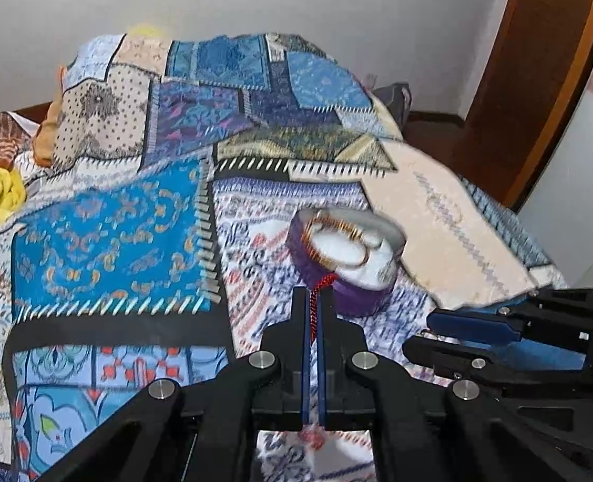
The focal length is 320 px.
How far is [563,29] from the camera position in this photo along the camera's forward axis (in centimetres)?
101.9

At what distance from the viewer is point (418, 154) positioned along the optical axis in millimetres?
462

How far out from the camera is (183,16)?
1.12m

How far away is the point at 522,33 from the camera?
1314 mm

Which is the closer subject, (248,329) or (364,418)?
(364,418)

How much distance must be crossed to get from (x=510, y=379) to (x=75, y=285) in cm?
30.1

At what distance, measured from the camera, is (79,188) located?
1.364 feet

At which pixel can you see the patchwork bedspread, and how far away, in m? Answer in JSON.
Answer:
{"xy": [113, 243], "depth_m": 0.261}

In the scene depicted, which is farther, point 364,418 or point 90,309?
point 90,309

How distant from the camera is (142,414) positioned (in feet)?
0.19

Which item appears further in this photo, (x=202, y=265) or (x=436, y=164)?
(x=436, y=164)

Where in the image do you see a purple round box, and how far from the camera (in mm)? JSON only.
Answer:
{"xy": [356, 296], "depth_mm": 227}

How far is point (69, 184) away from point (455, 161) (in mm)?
1921

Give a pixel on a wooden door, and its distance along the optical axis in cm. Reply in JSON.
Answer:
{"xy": [550, 33], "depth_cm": 111.7}

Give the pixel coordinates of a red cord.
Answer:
[315,311]

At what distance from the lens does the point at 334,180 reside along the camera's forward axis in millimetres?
368

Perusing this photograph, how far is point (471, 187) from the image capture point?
415 millimetres

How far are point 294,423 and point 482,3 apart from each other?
2.34 metres

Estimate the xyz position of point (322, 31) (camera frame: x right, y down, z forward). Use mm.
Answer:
(120, -1055, 1382)

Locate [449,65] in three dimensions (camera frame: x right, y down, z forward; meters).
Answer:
(1.002, -1.143, 1.730)

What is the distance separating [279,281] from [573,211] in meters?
1.20
